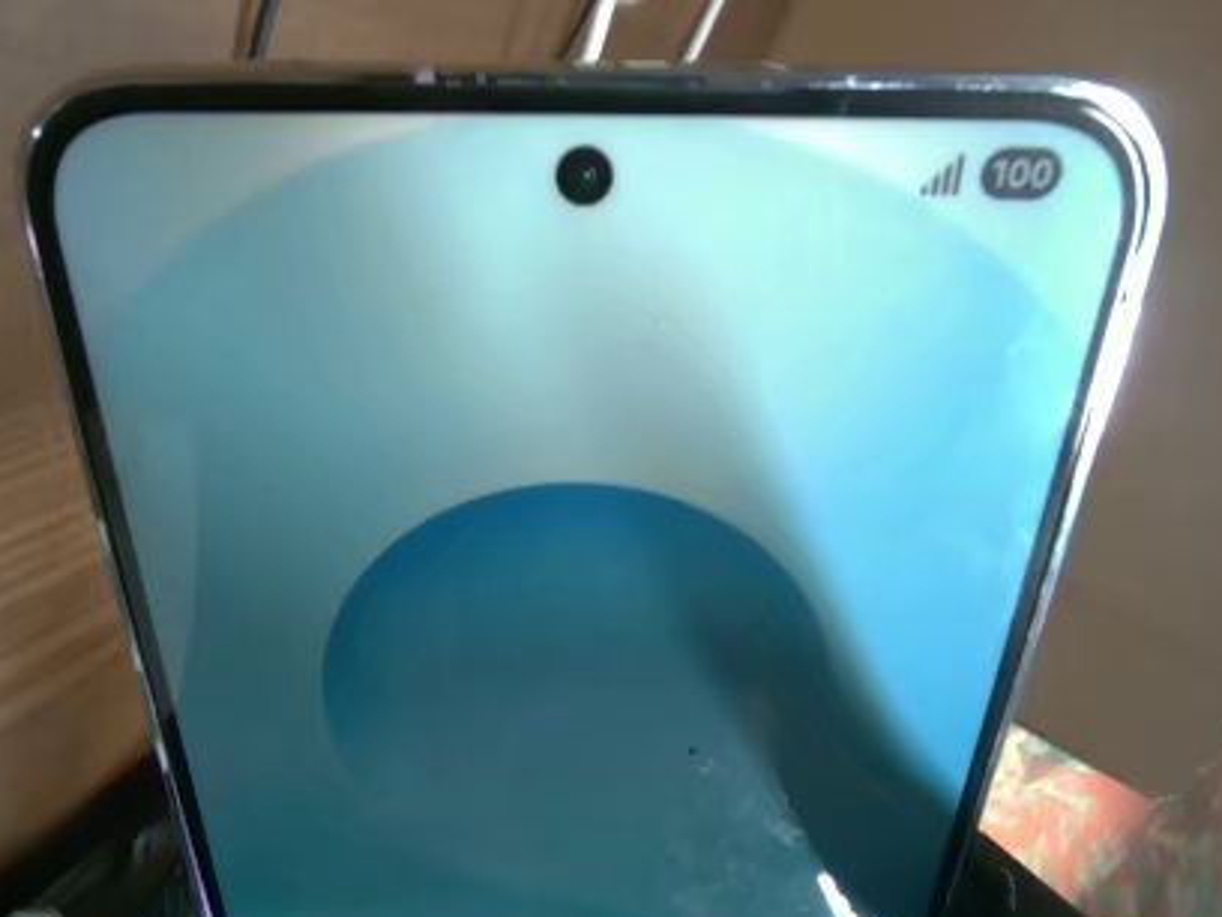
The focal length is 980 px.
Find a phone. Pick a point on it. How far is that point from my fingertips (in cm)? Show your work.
Where the fingertips would meet: at (561, 885), depth ≈ 9.5 cm
Phone: at (591, 370), depth ≈ 7.1 cm
Forward = object depth − fingertip depth = 7.1 − 9.5 = -2.4 cm
Right of the fingertips ≈ 0.2 cm
Down from the fingertips ≈ -4.6 cm
Total distance = √(forward² + right² + down²) = √((-2.4)² + 0.2² + (-4.6)²) = 5.2 cm
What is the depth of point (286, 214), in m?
0.066
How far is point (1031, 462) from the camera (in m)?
0.072
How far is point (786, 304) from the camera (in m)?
0.068
